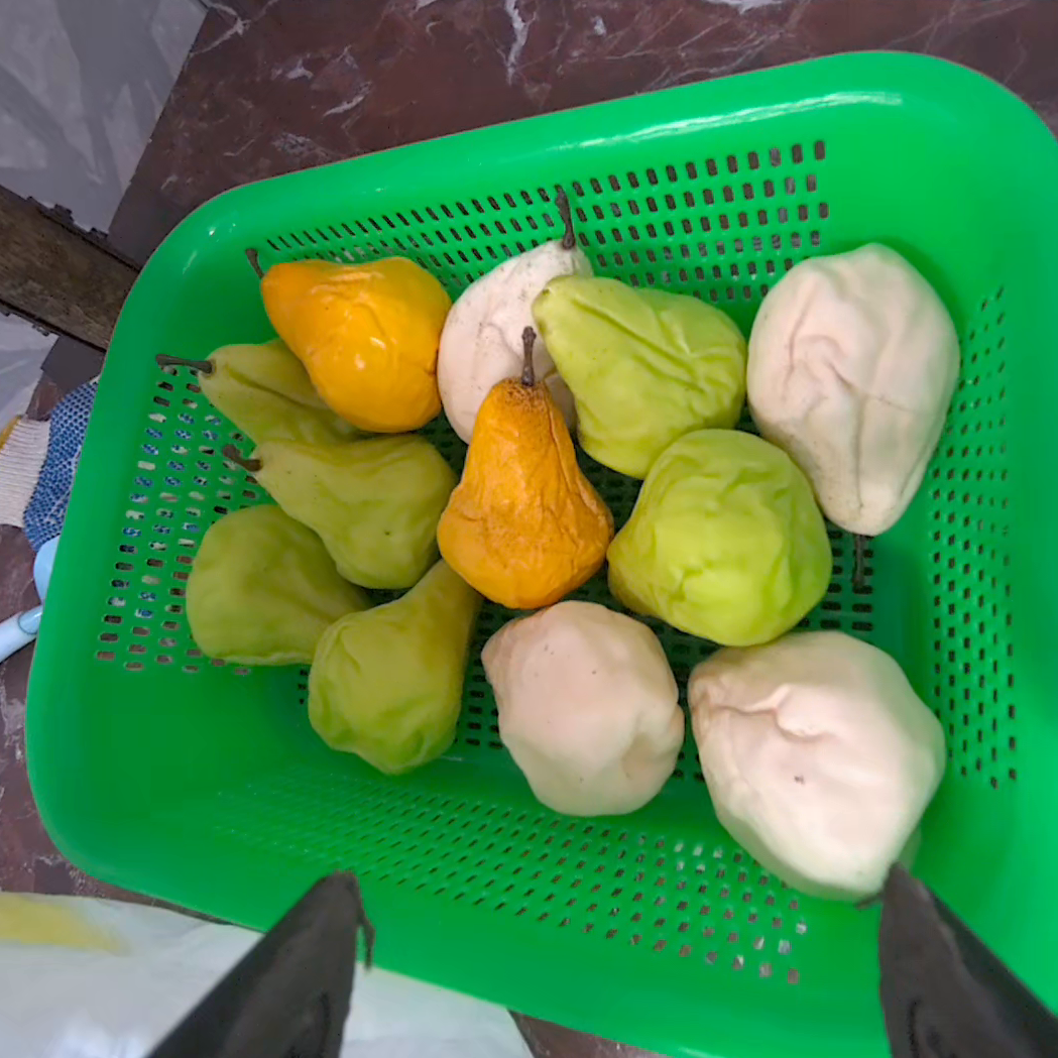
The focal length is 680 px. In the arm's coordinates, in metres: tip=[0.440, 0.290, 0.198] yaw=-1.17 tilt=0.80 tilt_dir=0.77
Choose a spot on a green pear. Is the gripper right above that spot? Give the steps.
Green pear: pixel (388, 667)
Going straight down, the gripper lands at: (754, 809)
Error right in the picture ~ -0.136 m
Error up in the picture ~ 0.041 m
Picture right, in the arm's axes = (cos(yaw), sin(yaw)) = (cos(-1.17), sin(-1.17)) = (0.390, -0.921)
Picture up, in the arm's axes = (-sin(yaw), cos(yaw)) = (0.921, 0.390)
Move = error right * picture right + error up * picture up = -0.136 * (0.390, -0.921) + 0.041 * (0.921, 0.390) = (-0.015, 0.141) m
New position = tip + move = (0.440, 0.290) + (-0.015, 0.141) = (0.425, 0.431) m
Distance to move = sqrt((-0.015)**2 + 0.141**2) = 0.142 m
Lined up (within 0.02 m)? 0.142 >= 0.02, so no
